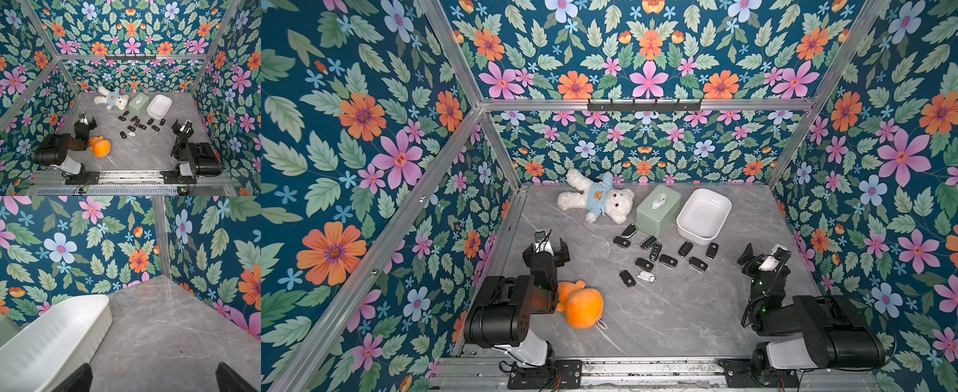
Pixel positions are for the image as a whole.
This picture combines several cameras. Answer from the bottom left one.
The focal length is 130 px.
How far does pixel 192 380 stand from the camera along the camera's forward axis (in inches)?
7.25

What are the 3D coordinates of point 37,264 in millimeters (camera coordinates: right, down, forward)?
(-287, -86, 454)

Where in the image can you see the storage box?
(41, 344)

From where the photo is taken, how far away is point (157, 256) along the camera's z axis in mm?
516

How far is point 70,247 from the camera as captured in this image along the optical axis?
0.449m

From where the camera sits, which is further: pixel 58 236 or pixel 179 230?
pixel 58 236

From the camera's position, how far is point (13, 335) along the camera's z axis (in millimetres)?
313

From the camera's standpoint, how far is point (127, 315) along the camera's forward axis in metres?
0.369

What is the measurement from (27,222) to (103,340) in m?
0.377

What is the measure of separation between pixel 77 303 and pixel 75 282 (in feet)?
0.393

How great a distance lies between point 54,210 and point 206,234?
1.393ft

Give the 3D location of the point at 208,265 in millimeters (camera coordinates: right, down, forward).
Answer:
(210, -70, 316)

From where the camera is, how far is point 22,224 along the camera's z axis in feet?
1.344

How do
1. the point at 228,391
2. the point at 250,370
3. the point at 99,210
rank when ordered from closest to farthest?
the point at 228,391 → the point at 250,370 → the point at 99,210

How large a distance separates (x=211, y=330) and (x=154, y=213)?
1.322 ft

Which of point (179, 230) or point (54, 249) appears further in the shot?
point (54, 249)

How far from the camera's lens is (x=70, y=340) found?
13.61 inches

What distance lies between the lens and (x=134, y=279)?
531mm
